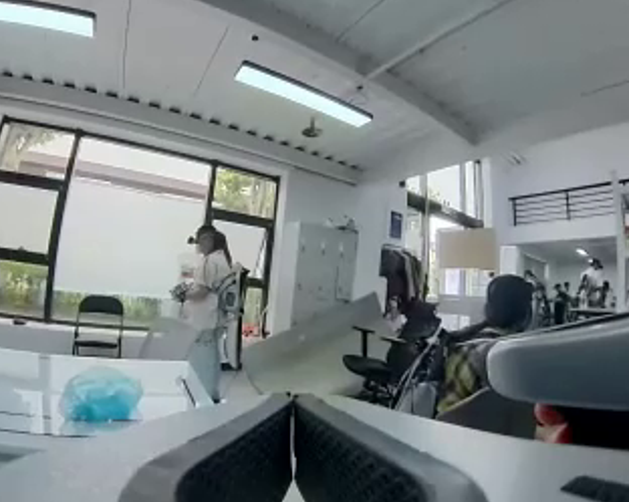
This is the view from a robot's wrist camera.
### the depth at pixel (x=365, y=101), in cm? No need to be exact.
About 276 cm.

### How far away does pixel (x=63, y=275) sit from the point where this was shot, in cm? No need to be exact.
About 267 cm.

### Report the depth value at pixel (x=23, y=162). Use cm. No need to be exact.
About 242 cm.

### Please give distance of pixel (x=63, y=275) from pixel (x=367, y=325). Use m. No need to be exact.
About 3.56 m.

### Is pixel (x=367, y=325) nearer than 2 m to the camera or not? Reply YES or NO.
NO.

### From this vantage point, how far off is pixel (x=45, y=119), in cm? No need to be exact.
About 246 cm.

